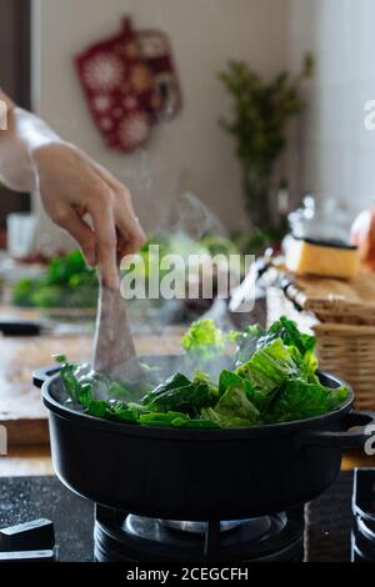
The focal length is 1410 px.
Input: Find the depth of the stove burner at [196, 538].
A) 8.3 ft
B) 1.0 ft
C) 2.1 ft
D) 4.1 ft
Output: D
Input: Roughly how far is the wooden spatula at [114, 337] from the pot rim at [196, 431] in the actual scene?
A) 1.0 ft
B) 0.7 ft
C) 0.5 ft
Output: A
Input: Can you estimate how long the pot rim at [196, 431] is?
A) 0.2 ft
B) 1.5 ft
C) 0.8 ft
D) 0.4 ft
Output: C
